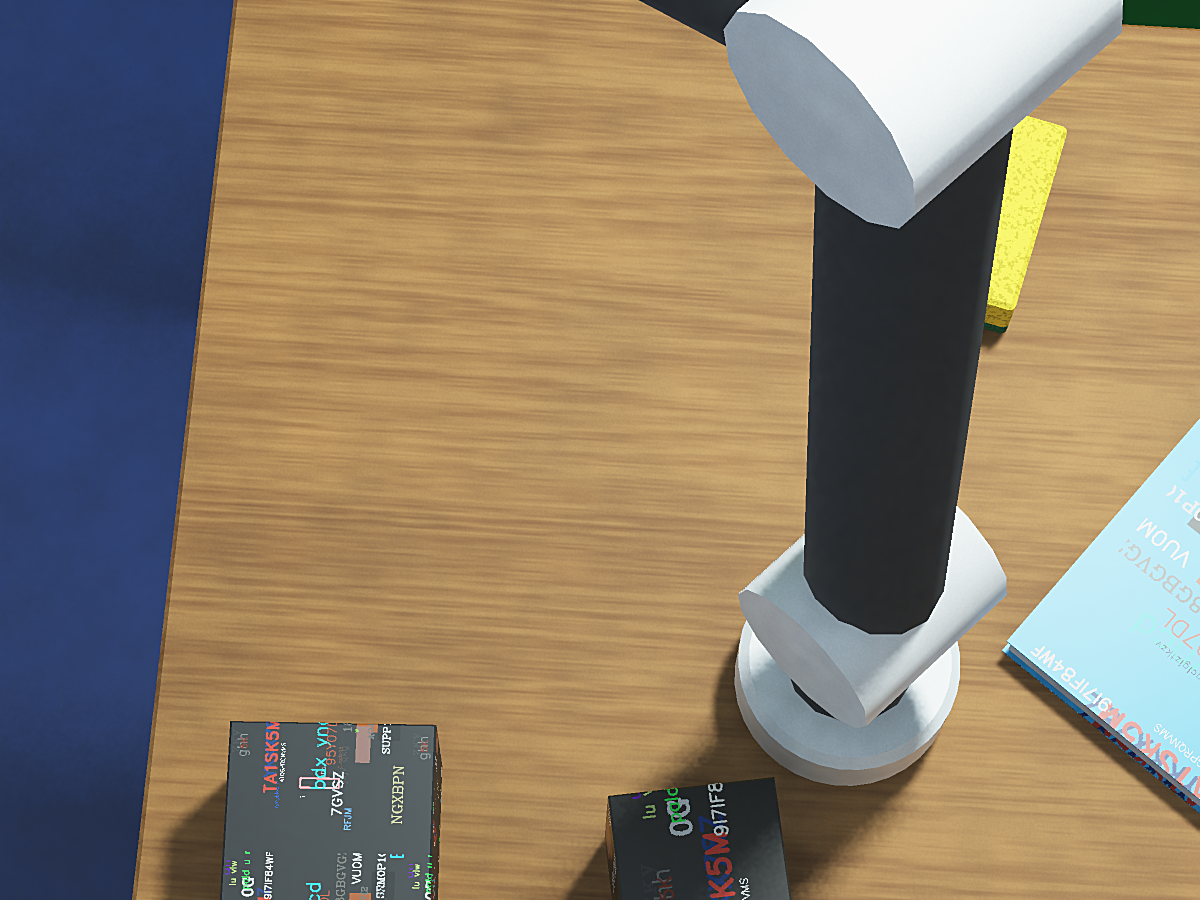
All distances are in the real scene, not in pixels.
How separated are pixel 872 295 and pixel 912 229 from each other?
4.4cm

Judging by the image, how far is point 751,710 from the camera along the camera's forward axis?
1181 millimetres

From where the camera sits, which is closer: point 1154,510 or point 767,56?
point 767,56

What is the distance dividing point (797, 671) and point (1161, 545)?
0.644 feet

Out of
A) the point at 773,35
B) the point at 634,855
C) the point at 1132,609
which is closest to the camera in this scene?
the point at 773,35

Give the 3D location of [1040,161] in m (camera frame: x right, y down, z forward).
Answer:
(0.184, -0.121, 1.263)

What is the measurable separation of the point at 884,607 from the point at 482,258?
0.31 m

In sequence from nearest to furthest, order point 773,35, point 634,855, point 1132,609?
point 773,35 → point 634,855 → point 1132,609

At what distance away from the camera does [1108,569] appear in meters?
1.22

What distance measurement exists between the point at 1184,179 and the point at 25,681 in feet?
3.75

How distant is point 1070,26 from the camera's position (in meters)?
0.73

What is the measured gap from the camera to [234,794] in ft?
3.71

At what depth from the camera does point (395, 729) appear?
3.736 feet

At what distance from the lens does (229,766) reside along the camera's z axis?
1133 mm

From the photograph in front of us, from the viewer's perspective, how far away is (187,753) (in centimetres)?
120.3

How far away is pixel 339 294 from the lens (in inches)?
49.99

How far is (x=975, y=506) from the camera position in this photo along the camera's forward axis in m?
1.24

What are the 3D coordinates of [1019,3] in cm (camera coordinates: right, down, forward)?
(10.0, -10.6, 71.6)

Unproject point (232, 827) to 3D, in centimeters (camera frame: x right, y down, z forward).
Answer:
(-13.7, 14.1, 112.5)

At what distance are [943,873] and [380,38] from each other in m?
0.43

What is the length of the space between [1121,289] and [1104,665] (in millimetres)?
170

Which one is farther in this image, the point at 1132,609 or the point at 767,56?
the point at 1132,609

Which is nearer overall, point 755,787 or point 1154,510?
point 755,787
